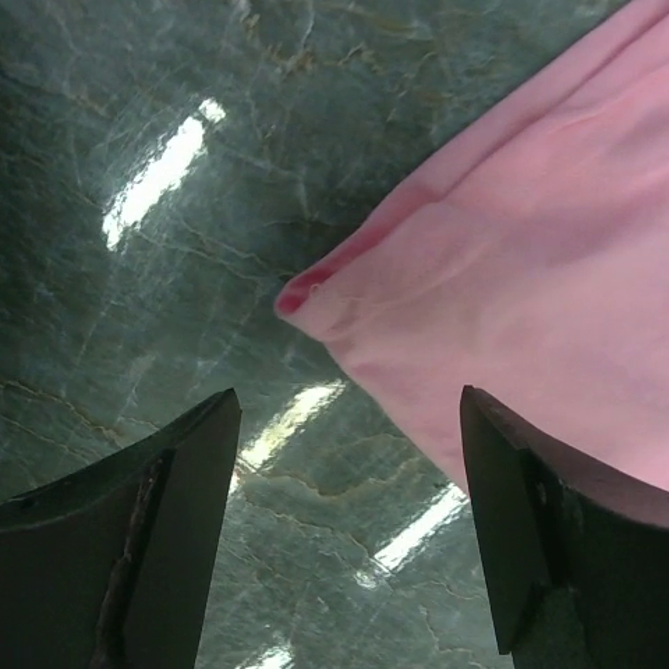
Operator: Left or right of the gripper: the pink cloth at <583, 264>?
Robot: right
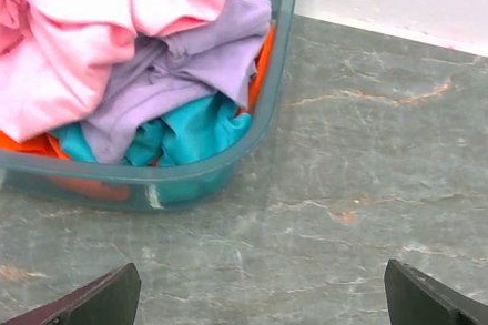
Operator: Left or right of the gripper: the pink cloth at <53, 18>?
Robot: left
